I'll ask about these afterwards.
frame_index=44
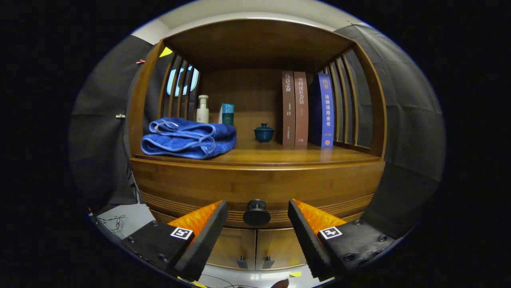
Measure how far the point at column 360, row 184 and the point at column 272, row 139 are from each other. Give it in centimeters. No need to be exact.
36 centimetres
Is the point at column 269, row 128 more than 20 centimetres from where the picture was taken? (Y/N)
Y
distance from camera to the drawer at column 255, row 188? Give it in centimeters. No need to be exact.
18 centimetres
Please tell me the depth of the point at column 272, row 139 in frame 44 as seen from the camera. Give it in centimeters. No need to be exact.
50 centimetres
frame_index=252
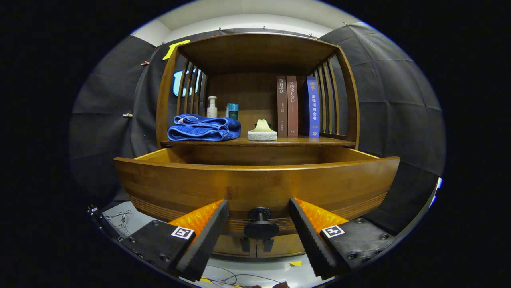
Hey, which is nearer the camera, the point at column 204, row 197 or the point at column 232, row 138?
The point at column 204, row 197
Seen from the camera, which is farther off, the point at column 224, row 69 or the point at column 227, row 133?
The point at column 224, row 69
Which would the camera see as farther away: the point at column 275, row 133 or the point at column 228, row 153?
The point at column 228, row 153
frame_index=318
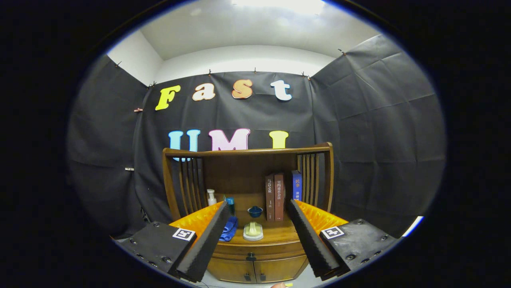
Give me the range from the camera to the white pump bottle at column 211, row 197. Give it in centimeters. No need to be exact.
58 centimetres
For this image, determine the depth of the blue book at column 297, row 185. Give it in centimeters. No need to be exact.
52 centimetres
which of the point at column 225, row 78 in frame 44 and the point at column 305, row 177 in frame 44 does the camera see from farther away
The point at column 225, row 78 in frame 44
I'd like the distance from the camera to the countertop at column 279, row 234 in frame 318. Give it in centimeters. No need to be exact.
42 centimetres
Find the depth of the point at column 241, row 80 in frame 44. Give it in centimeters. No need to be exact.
50 centimetres
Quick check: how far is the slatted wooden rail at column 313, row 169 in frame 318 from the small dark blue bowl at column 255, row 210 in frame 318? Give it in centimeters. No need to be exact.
37 centimetres
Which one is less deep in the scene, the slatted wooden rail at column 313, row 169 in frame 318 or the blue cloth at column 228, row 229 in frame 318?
The blue cloth
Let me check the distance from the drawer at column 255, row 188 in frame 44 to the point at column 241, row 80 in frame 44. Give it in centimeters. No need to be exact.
52 centimetres
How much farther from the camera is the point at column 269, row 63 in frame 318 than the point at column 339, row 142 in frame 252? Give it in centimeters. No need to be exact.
113 centimetres
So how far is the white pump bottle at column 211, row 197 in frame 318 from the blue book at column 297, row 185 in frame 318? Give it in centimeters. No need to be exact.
41 centimetres
